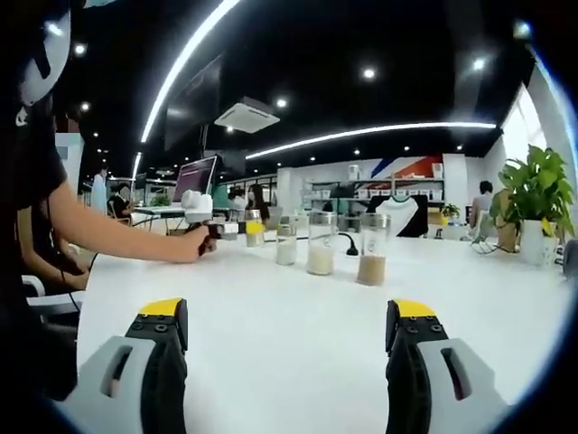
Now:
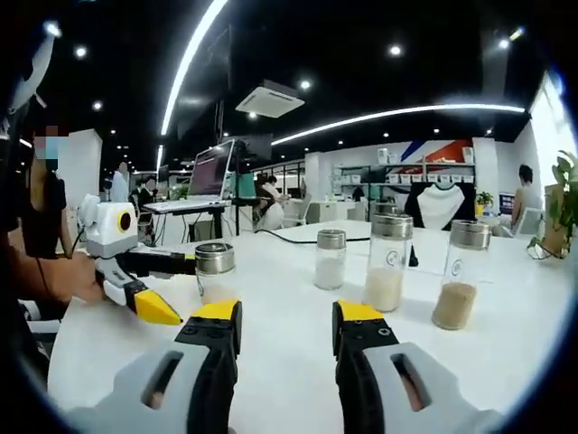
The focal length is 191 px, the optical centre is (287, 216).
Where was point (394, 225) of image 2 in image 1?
[323, 216]
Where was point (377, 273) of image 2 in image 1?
[314, 250]
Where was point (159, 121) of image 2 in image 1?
[140, 129]
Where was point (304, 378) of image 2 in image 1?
[266, 299]
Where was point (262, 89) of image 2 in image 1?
[241, 105]
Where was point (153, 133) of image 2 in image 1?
[134, 140]
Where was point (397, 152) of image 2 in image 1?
[368, 168]
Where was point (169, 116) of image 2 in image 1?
[150, 125]
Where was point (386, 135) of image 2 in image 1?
[357, 152]
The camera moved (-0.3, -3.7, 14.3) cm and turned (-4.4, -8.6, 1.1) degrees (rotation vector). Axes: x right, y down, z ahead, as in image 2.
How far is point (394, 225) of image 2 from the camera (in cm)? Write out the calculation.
In image 1: (323, 216)
Lens distortion: too large to triangulate
Depth: about 18.7 cm
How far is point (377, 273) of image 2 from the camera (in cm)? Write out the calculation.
In image 1: (314, 250)
Lens distortion: too large to triangulate
Depth: about 20.2 cm
